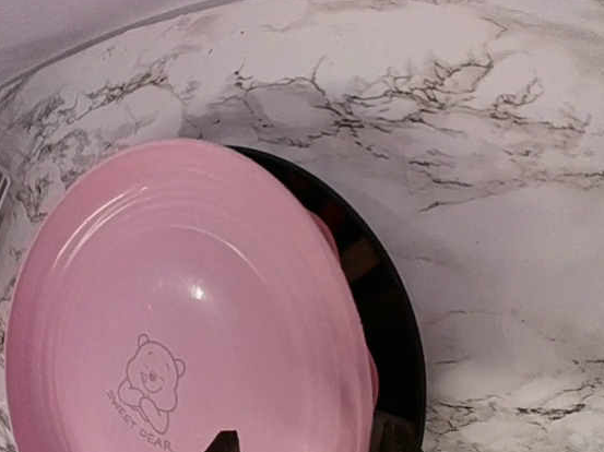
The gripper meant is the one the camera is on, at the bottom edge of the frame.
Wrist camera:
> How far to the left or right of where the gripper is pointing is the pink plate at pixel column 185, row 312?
left by 4.9 centimetres
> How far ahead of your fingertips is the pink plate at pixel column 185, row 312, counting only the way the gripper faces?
5.8 centimetres
